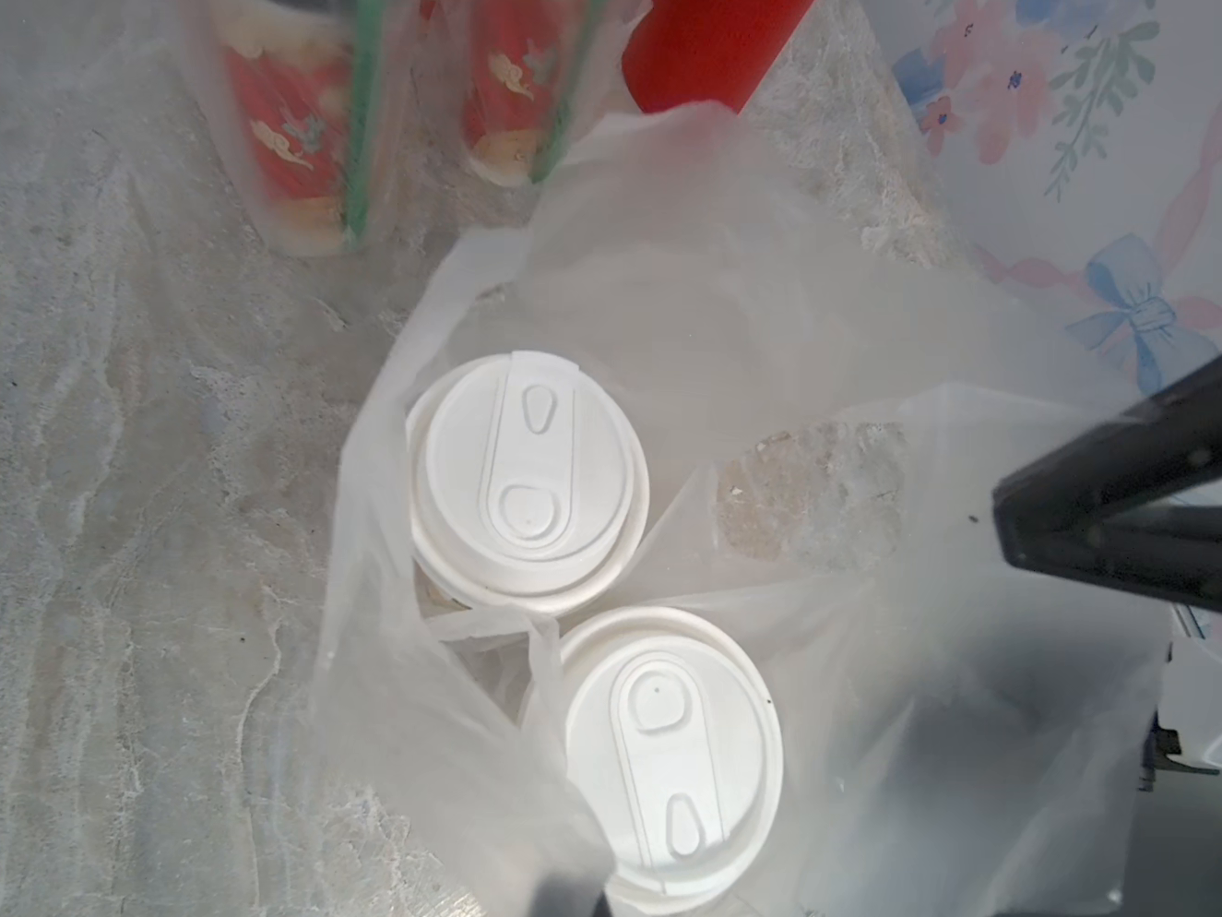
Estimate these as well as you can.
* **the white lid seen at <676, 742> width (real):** 68 millimetres
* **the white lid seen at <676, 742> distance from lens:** 192 millimetres
